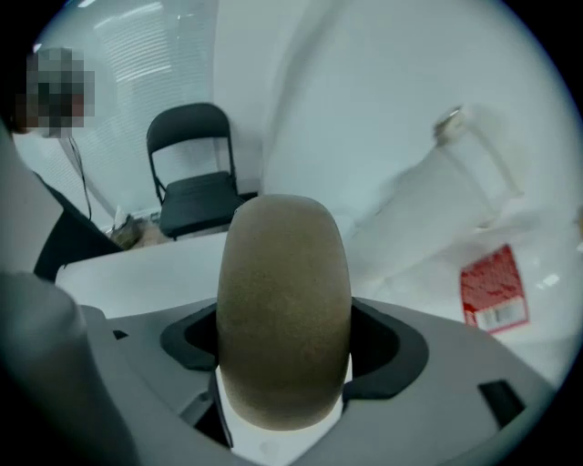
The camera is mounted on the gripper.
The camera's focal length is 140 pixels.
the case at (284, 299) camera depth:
0.064 m
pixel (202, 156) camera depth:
0.724 m
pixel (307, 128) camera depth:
0.324 m
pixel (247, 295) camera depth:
0.065 m
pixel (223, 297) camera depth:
0.067 m
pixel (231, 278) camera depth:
0.066 m
